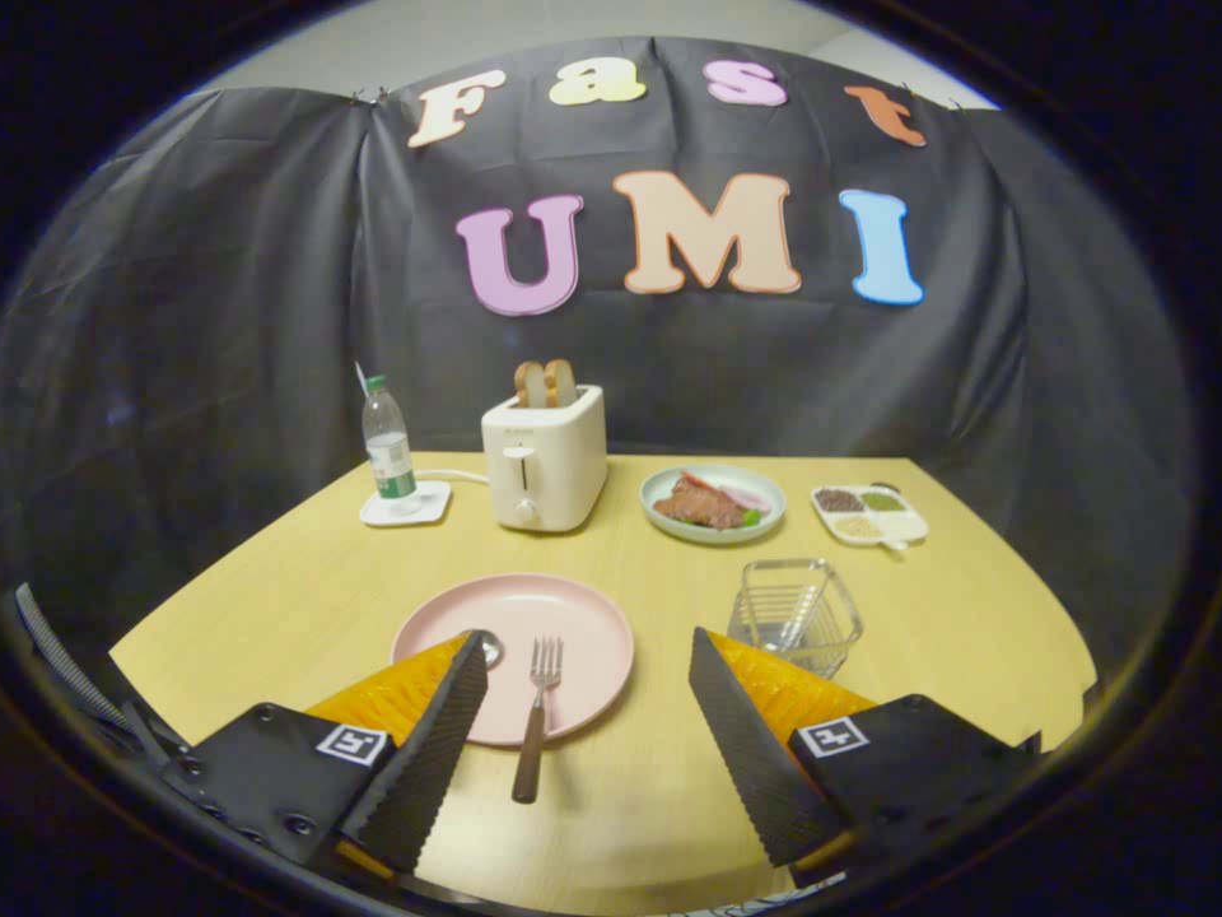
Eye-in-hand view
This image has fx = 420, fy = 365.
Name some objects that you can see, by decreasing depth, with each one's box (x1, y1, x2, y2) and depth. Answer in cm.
colorful letter: [456, 195, 583, 316]; 77.8 cm
colorful letter: [612, 171, 801, 293]; 66.6 cm
white coaster: [360, 480, 452, 527]; 65.6 cm
colorful letter: [839, 190, 924, 306]; 63.9 cm
white divided dish: [639, 465, 787, 544]; 63.3 cm
bread slice: [544, 359, 577, 408]; 56.9 cm
plastic bottle: [362, 374, 421, 516]; 54.2 cm
plate of meat: [640, 465, 787, 544]; 53.0 cm
white toaster: [481, 385, 607, 531]; 49.7 cm
white divided dish: [811, 485, 928, 549]; 46.6 cm
pink plate: [391, 573, 634, 745]; 39.0 cm

